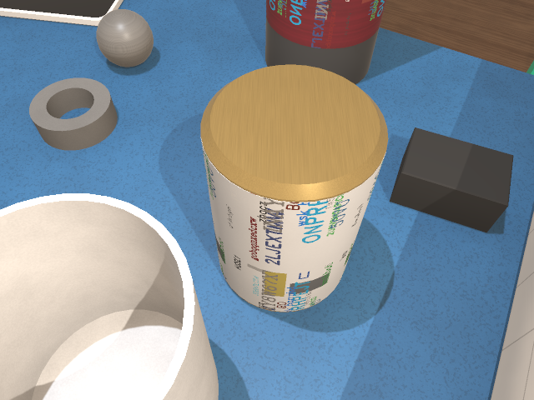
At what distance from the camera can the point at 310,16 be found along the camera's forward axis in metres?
0.296

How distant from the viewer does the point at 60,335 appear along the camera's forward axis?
0.218 metres

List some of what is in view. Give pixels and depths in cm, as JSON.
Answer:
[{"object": "ball", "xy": [124, 37], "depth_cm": 32.7}, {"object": "can", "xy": [289, 180], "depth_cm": 15.3}]

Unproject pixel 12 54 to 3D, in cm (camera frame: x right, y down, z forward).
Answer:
(-21.2, -12.1, 36.7)

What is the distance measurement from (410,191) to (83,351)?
20.4cm

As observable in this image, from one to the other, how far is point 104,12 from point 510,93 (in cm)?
34.9

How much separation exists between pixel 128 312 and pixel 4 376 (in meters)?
0.062

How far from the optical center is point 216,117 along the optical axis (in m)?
0.171

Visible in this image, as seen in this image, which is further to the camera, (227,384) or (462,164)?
(462,164)

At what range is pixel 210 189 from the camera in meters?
0.185

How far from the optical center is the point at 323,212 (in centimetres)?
16.2

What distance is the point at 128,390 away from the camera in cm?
21.1

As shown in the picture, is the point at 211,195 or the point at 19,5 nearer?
the point at 211,195

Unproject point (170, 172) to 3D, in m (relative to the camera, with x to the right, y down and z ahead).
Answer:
(-0.065, -0.018, 0.296)

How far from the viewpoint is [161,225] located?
0.149 meters

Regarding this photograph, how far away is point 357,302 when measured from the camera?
244mm

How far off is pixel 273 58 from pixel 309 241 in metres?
0.213

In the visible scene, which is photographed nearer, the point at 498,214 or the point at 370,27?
the point at 498,214
